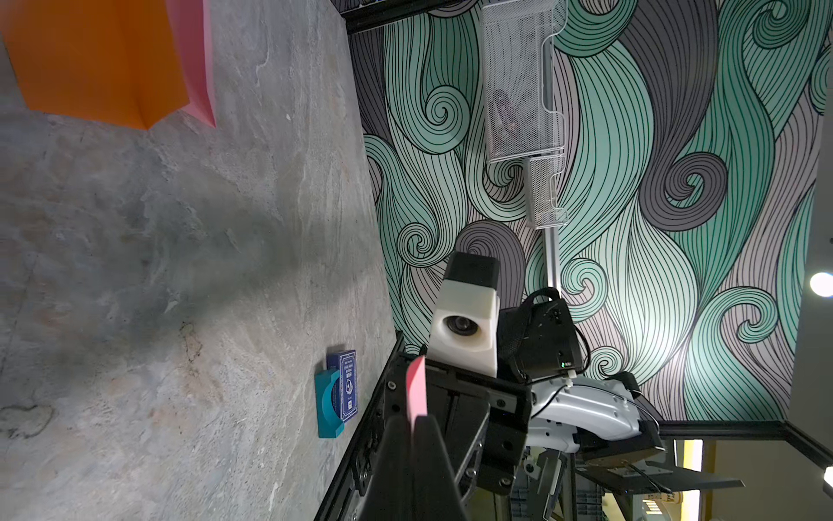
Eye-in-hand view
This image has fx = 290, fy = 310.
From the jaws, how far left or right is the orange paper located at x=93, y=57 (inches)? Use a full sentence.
Laterally, the orange paper located at x=93, y=57 lies away from the gripper tips by 7.8 inches left.
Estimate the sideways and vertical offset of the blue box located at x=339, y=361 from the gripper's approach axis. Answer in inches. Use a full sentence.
To center the blue box located at x=339, y=361 on the tool axis, the gripper moves 4.0 inches left and 8.5 inches down.
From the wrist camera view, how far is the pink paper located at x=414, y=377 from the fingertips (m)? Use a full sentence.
Measured from the fingertips, the pink paper located at x=414, y=377 is 0.017 meters away.
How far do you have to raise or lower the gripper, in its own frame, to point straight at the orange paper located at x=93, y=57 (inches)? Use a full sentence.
The up/down offset of the orange paper located at x=93, y=57 from the tool axis, in the gripper's frame, is 4.5 inches up.
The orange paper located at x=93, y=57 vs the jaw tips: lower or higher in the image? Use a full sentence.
The orange paper located at x=93, y=57 is higher in the image.
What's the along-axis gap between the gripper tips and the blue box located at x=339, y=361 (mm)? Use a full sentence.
In the gripper's forward direction, the gap from the tips to the blue box located at x=339, y=361 measures 254 millimeters.
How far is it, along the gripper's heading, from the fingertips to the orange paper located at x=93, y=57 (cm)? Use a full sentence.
Moving straight along its axis, the tool tip reaches the level of the orange paper located at x=93, y=57 after 15.6 centimeters.
